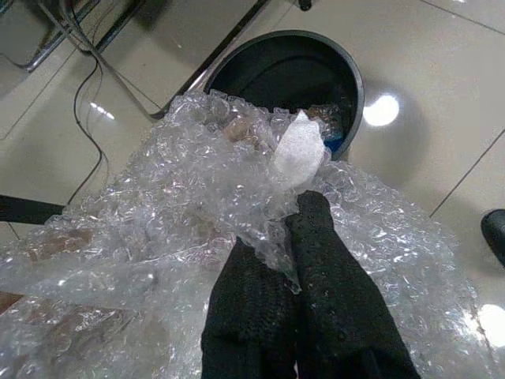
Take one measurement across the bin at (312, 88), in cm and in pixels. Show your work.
Physical size ≈ 23.7 cm
Opposite edges: (236, 49), (361, 114)
Size in the image = √((361 − 236)² + (114 − 49)²) = 141 px
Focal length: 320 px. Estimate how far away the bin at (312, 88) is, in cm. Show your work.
Distance from the camera = focal length × physical size / size in the image = 320 × 23.7 / 141 = 53.8 cm
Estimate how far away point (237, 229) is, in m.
0.07
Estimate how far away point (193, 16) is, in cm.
93.9
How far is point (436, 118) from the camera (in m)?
0.69
